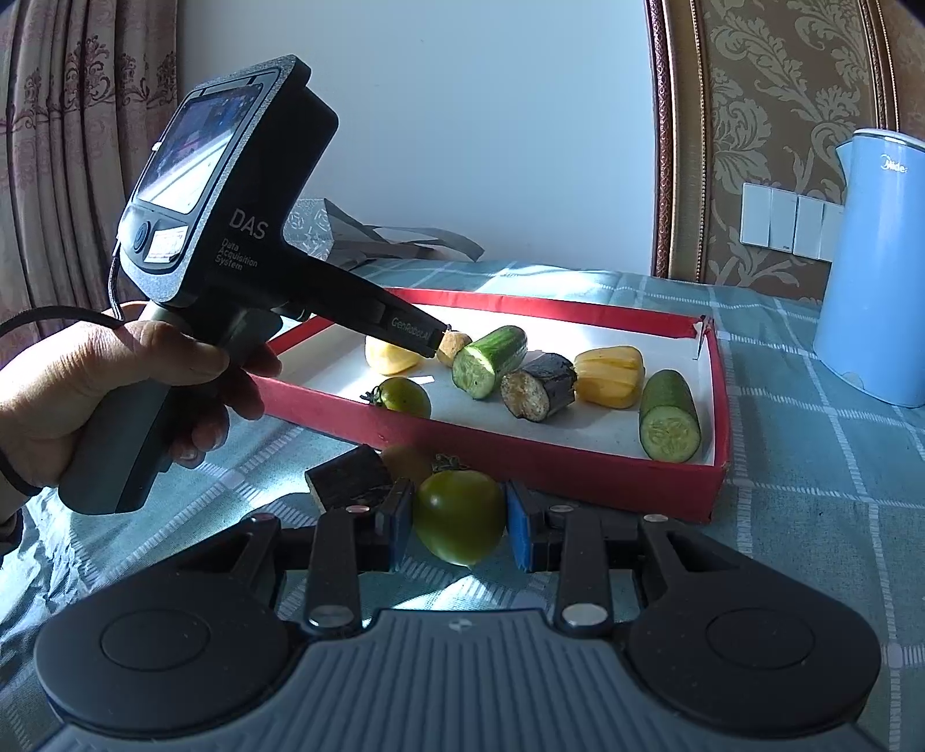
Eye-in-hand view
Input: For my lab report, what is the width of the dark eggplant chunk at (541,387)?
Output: 3.2 cm
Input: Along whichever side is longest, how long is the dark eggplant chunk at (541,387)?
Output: 4.6 cm
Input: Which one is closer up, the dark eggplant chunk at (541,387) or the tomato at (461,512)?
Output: the tomato
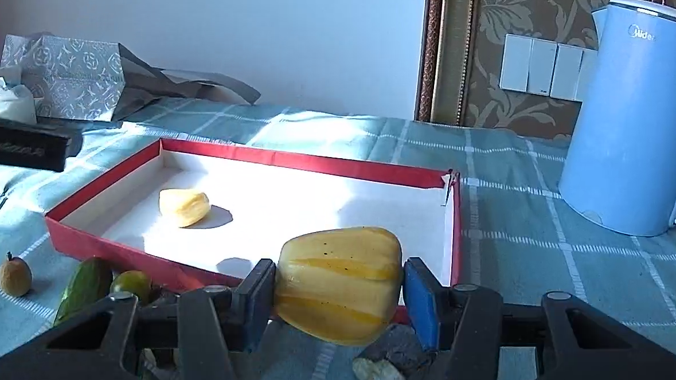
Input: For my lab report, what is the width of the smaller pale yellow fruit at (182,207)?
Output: 3.2 cm
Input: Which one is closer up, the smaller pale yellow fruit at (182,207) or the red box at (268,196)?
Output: the smaller pale yellow fruit
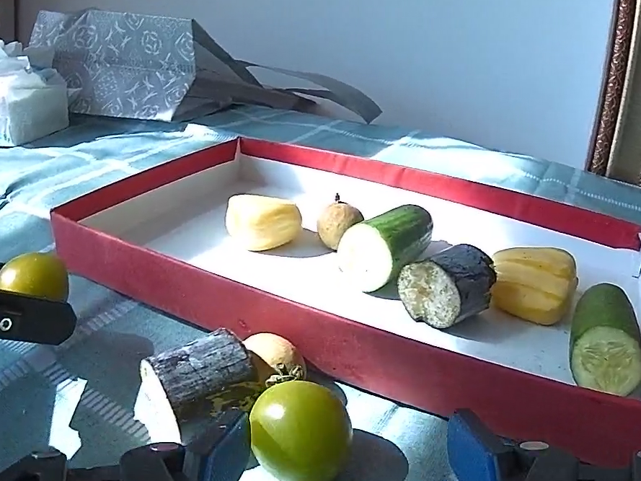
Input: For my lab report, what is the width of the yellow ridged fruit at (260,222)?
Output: 3.1 cm
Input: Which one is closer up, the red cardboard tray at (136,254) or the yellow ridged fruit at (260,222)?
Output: the red cardboard tray
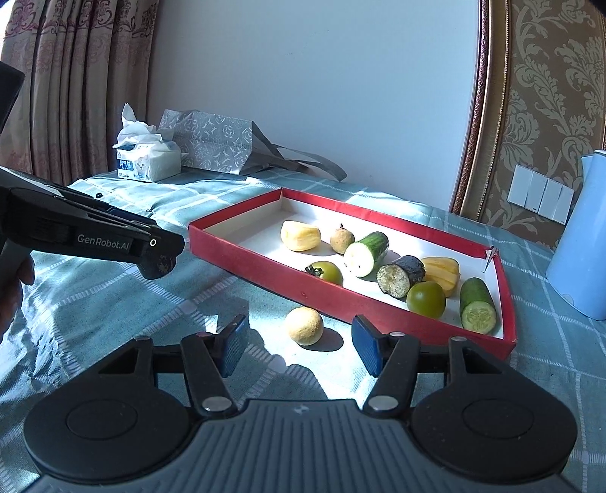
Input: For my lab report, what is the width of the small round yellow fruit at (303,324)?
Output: 2.8 cm
